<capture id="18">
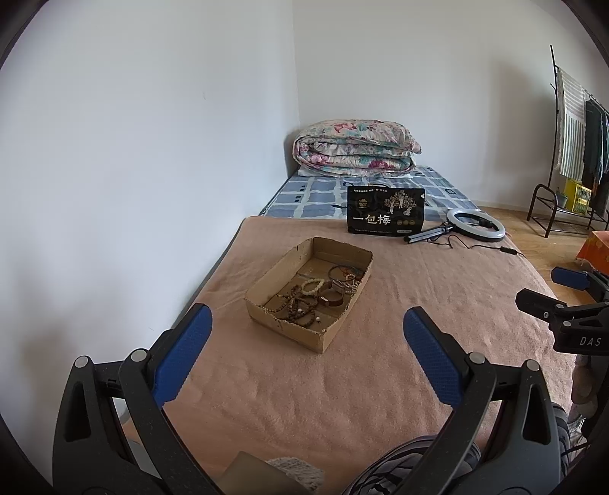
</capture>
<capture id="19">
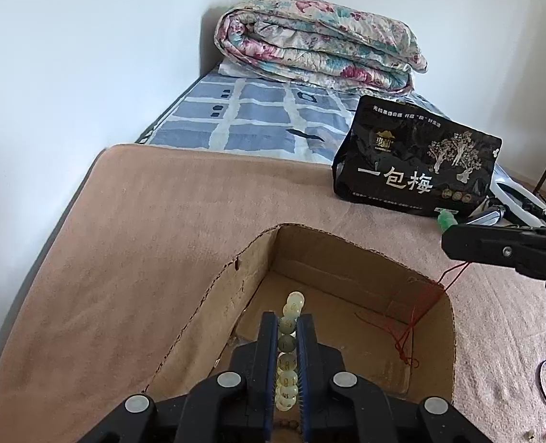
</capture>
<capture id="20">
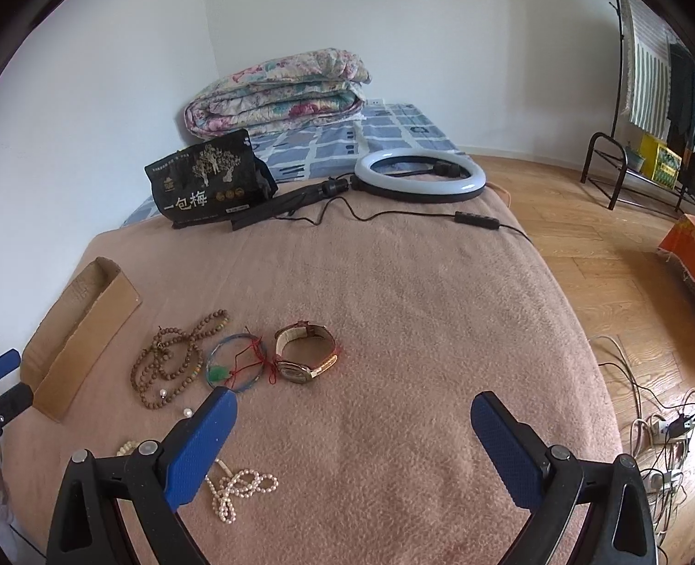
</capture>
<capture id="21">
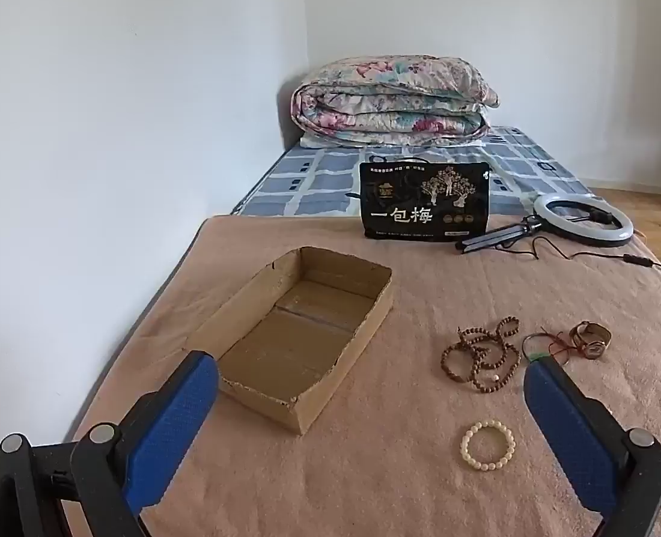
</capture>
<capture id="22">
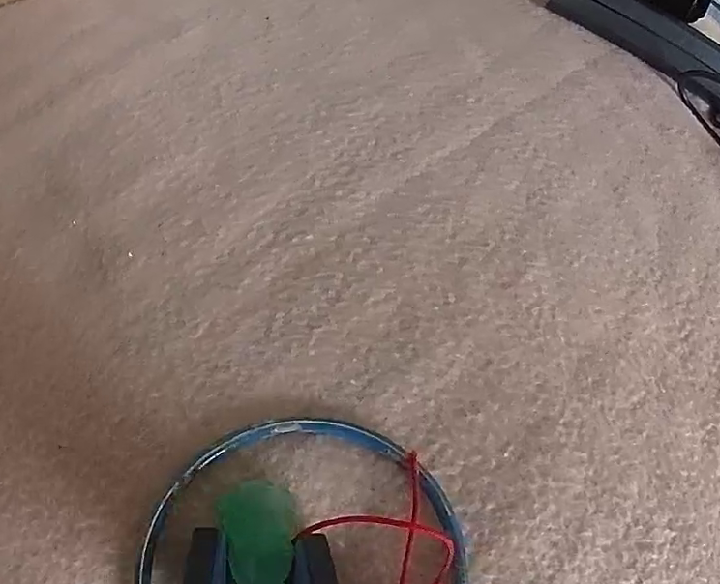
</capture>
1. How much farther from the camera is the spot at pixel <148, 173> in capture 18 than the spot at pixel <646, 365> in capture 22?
19.1 cm
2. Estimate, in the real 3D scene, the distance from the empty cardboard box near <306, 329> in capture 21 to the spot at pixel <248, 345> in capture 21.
about 8.3 cm
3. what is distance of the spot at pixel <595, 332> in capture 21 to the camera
about 42.9 cm
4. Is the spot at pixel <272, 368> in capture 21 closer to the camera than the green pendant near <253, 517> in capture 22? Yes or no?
no
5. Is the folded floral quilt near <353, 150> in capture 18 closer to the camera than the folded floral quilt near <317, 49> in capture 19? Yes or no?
no
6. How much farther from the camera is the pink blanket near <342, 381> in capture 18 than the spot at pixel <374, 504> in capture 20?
16.2 cm
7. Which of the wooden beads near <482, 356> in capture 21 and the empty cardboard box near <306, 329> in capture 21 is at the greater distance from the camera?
the empty cardboard box
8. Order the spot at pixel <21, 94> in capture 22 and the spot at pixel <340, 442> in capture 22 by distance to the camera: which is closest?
the spot at pixel <340, 442> in capture 22
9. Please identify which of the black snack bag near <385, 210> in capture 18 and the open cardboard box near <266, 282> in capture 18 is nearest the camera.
the open cardboard box
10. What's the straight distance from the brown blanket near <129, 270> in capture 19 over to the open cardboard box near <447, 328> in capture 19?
about 28.8 cm
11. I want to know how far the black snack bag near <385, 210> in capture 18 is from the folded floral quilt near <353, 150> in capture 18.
about 72.5 cm
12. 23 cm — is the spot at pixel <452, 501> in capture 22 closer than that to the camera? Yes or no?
yes
